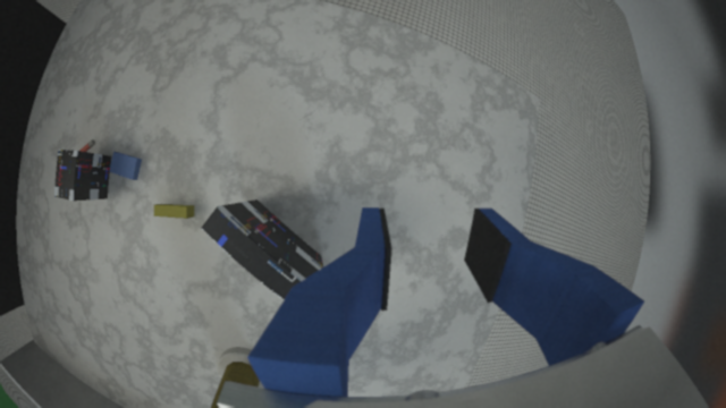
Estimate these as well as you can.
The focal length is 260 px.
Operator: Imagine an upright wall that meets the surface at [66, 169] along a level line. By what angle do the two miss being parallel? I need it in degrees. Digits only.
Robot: 90
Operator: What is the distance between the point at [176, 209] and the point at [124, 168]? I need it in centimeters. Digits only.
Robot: 12.8
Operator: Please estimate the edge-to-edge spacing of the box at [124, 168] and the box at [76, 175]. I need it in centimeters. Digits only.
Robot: 1.1
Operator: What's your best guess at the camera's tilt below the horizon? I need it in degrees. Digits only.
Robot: 78
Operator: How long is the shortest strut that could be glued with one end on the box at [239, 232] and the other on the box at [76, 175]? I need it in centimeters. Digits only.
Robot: 26.6
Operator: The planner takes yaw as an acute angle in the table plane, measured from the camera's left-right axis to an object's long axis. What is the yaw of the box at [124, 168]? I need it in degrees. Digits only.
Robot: 15
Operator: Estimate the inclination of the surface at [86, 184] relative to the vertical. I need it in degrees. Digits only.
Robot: 0
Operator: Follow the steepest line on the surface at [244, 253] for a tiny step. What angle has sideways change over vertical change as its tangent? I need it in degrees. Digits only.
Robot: 90
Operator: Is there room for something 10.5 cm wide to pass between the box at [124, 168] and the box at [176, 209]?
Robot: no
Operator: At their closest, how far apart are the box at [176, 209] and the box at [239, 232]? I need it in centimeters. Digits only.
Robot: 8.2
